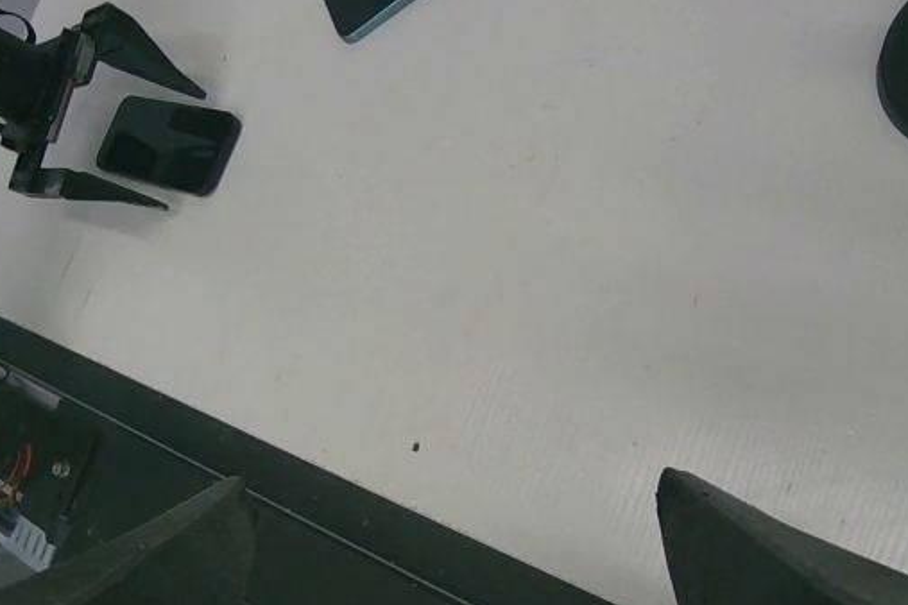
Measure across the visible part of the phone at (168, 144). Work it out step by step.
True span ~ 7.0 cm
Endpoints: (159, 184), (178, 104)
Span in pixels = sqrt((178 - 159)**2 + (184 - 104)**2) = 82 px
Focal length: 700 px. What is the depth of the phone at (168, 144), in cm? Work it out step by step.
Distance from the camera = focal length * true span / span in pixels = 700 * 7.0 / 82 = 59.8 cm
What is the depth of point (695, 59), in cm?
40.6
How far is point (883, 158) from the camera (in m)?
0.355
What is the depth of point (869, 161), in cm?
35.8
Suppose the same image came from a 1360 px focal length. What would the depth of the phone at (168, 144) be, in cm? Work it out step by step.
Distance from the camera = focal length * true span / span in pixels = 1360 * 7.0 / 82 = 116.1 cm
